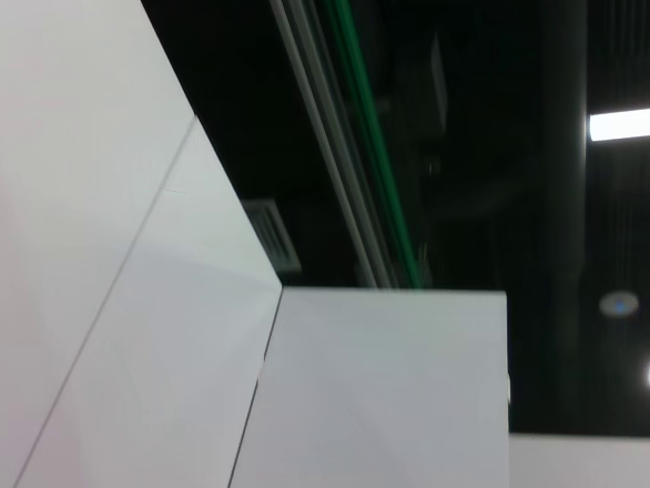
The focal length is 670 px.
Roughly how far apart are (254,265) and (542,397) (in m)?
3.887

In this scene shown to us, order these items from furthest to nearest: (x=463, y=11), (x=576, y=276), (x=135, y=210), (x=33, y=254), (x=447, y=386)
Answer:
(x=576, y=276), (x=463, y=11), (x=447, y=386), (x=135, y=210), (x=33, y=254)

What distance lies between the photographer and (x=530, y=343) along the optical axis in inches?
163.92

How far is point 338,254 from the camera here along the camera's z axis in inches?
143.54

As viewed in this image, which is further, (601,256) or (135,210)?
(601,256)

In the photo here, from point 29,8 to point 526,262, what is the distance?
3.344 m

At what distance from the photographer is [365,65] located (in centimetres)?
281.5

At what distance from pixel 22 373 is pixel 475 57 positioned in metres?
2.538

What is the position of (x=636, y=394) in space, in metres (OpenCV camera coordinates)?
(1.972, 0.955, 4.342)

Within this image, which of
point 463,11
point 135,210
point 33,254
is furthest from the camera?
point 463,11

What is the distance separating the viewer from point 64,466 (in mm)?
583

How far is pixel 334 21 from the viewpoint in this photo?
2571mm

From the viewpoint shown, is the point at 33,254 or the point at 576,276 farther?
the point at 576,276

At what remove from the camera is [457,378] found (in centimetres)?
100.2

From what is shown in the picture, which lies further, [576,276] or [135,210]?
[576,276]

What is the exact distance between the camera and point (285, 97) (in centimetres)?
290.4

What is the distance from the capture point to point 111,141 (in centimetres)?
71.8

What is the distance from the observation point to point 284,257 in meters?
3.732

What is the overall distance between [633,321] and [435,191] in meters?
1.540

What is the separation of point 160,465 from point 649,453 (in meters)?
1.202

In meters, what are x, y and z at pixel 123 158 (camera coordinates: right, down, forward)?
(-0.219, -0.094, 0.736)

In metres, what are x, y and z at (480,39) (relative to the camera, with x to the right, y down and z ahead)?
(0.620, -0.816, 2.717)

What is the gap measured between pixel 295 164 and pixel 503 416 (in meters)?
2.355
